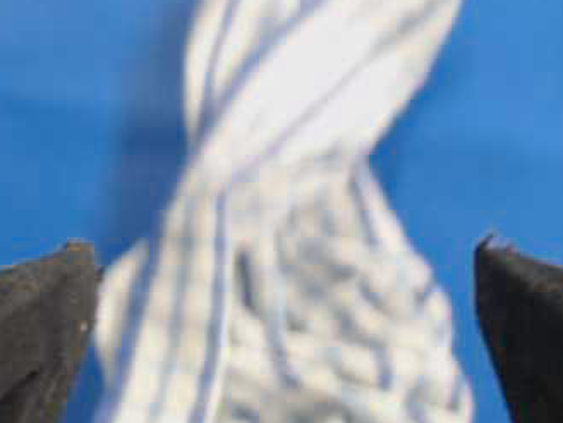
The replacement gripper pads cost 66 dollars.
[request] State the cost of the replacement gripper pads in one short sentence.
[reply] The replacement gripper pads cost 66 dollars.
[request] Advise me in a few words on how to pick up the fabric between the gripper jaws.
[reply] Pinch a fold and lift gently.
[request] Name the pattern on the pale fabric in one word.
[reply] Striped
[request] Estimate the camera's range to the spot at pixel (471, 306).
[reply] 0.358 m
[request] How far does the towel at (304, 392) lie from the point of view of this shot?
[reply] 0.335 m
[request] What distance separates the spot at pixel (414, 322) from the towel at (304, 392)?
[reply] 0.044 m
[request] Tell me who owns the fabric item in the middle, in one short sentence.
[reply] I can't tell who owns it from the photo.
